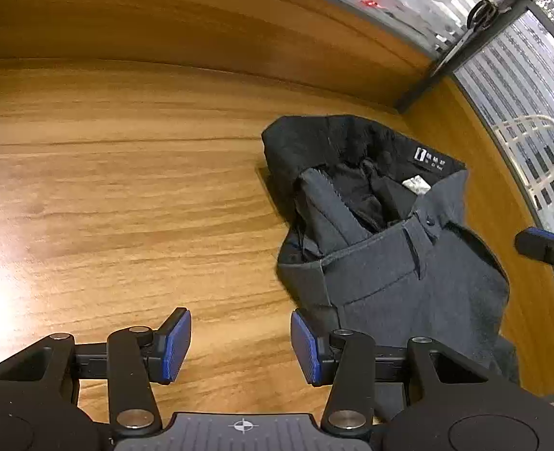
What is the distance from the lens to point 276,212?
32.2 cm

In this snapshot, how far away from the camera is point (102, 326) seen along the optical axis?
19.2cm

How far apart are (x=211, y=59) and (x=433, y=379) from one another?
0.382 metres

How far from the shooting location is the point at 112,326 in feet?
0.643

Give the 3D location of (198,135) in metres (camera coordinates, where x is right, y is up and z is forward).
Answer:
(-0.068, 0.079, 0.312)

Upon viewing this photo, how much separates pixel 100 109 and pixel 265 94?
0.662ft

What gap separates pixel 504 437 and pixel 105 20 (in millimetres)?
356

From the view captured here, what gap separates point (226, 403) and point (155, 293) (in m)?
0.085

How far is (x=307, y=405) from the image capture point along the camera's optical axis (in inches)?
9.78

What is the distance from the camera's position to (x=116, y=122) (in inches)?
10.56

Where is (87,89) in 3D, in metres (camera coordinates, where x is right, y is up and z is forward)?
(-0.158, 0.116, 0.266)

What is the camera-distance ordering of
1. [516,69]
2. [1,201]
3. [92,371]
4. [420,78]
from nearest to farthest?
[92,371] < [1,201] < [516,69] < [420,78]

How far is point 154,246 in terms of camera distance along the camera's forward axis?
0.783 ft

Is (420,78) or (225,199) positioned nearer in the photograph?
(225,199)

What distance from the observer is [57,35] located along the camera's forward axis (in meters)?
0.242

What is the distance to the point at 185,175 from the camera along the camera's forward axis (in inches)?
11.16

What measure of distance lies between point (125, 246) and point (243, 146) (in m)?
0.160

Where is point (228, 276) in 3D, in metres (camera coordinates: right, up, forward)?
(-0.035, -0.037, 0.262)

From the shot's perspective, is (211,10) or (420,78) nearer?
(211,10)

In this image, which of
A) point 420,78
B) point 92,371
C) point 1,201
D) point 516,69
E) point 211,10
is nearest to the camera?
point 92,371

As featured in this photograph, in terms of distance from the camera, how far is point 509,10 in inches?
17.23

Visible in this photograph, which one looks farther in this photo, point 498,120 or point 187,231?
point 498,120

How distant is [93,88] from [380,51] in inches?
15.87
